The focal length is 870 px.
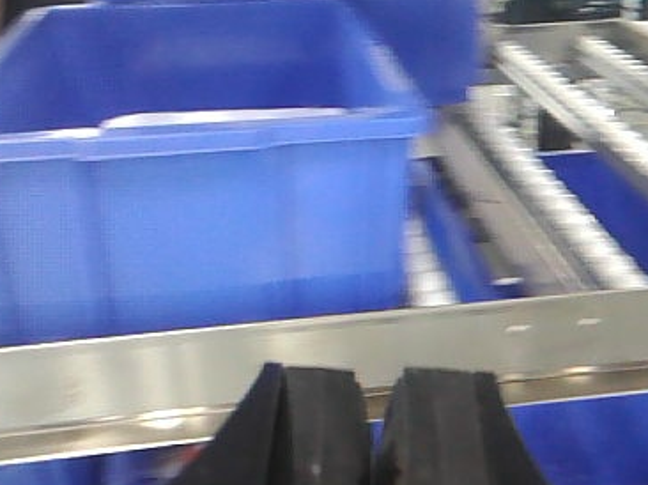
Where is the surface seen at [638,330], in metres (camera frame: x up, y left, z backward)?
(-0.068, -0.243, -0.675)

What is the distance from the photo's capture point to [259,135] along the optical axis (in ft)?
1.913

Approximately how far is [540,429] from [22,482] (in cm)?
64.3

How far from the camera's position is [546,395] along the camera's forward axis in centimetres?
68.5

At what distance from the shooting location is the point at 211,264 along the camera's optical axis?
64.3 centimetres

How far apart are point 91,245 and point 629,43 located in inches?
44.33

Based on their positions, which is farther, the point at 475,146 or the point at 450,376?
the point at 475,146

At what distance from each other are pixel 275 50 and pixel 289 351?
0.484 m

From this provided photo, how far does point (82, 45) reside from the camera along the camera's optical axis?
100.9 centimetres

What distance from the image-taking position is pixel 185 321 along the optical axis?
26.30 inches

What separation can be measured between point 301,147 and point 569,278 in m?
0.239

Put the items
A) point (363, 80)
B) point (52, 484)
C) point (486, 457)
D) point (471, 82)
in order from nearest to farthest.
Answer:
1. point (486, 457)
2. point (363, 80)
3. point (52, 484)
4. point (471, 82)

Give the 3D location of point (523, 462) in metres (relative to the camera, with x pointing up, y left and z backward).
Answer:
(-0.026, -0.023, -0.103)

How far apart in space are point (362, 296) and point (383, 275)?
0.078ft

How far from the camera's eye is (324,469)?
100mm

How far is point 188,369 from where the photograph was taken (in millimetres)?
649

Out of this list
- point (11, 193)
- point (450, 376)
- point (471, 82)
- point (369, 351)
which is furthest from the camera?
point (471, 82)

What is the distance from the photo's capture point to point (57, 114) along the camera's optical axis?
36.27 inches

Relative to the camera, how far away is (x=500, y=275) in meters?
0.726

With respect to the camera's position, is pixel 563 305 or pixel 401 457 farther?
pixel 563 305

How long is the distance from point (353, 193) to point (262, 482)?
1.770 feet

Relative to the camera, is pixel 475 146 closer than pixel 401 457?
No

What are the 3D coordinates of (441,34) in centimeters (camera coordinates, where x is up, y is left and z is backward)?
(25.5, -14.4, -106.9)
